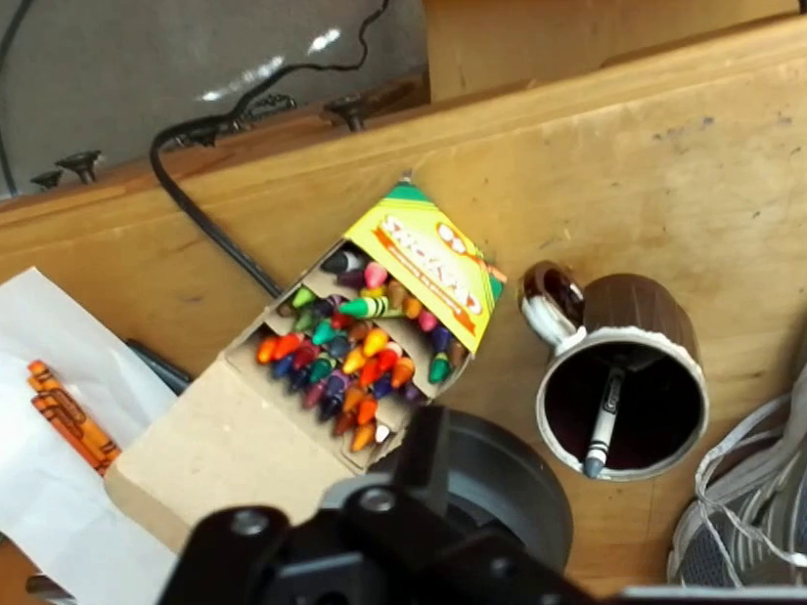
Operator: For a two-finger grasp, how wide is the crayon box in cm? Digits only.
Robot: 7.6
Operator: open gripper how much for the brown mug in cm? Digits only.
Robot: 7.2
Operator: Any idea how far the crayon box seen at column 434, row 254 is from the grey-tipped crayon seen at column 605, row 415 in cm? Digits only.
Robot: 10.7
